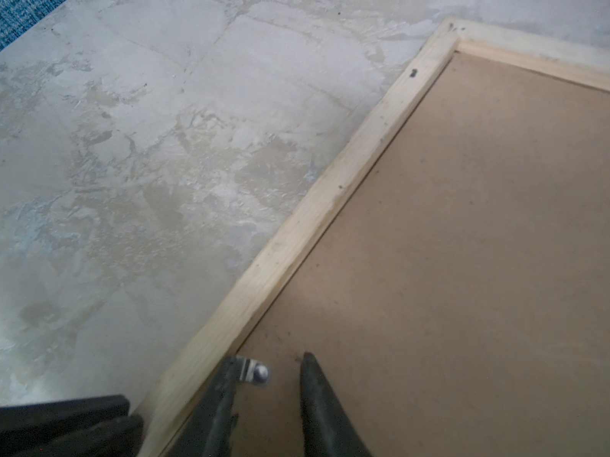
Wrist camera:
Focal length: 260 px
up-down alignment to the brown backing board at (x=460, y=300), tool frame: up: 1.4 cm
